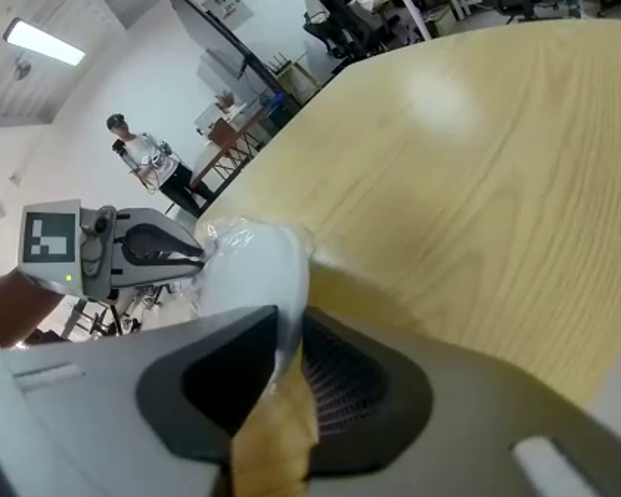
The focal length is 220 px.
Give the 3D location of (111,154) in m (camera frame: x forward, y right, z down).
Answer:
(2.234, -2.787, -1.178)

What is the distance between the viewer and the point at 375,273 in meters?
0.160

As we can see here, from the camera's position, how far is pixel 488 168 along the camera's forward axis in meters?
0.133

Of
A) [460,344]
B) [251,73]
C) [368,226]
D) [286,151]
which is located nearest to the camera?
[460,344]

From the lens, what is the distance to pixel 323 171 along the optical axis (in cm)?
27.5

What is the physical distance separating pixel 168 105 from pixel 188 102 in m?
0.274

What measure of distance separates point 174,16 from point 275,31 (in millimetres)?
1476

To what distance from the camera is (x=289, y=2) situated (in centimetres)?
200.5

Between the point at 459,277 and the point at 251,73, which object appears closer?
the point at 459,277

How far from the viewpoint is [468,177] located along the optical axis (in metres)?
0.142

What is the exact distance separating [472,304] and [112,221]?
1.050ft

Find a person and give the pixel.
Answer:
(155, 162)

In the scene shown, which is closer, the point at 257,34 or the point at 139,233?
the point at 139,233

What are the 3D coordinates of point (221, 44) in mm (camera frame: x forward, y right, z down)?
(1011, -579, -1316)

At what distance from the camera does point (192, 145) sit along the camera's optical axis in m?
2.652

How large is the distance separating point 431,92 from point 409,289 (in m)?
0.237

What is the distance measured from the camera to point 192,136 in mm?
2597

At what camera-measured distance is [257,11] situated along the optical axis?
192.0 centimetres
